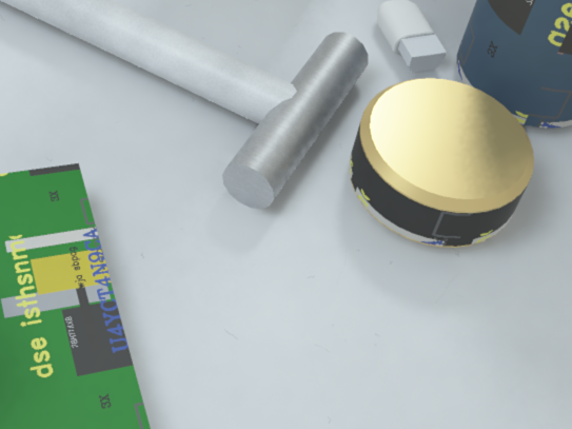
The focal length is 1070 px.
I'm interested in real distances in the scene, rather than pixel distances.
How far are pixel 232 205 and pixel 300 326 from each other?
0.07 m

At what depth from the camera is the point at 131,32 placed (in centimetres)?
53.2

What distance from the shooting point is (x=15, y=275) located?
433 mm

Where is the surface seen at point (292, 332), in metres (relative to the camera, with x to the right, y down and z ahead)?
(0.003, 0.051, 0.464)

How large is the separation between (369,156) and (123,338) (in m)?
0.14

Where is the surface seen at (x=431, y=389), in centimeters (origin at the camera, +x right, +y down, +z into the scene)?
(6.2, 7.5, 45.6)

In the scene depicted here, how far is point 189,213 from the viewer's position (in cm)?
49.6

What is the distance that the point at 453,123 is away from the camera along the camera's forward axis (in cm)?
51.0

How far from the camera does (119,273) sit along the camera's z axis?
18.47 inches

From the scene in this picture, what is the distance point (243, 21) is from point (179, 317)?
19.6cm

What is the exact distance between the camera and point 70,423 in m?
0.40

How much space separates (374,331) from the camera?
18.53 inches

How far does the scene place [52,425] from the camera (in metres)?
0.40
